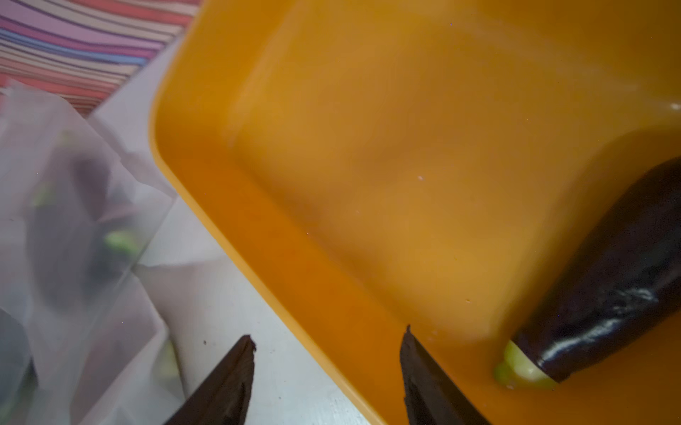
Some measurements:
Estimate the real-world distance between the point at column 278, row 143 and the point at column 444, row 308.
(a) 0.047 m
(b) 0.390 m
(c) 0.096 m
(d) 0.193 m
(d)
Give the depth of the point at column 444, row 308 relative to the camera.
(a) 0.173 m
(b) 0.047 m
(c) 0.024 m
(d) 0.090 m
(a)
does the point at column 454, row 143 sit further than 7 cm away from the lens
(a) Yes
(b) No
(a)
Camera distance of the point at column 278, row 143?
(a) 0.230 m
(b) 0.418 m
(a)
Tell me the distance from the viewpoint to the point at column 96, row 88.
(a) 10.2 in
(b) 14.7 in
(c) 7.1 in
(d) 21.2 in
(b)
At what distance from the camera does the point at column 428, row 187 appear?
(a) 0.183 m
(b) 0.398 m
(a)
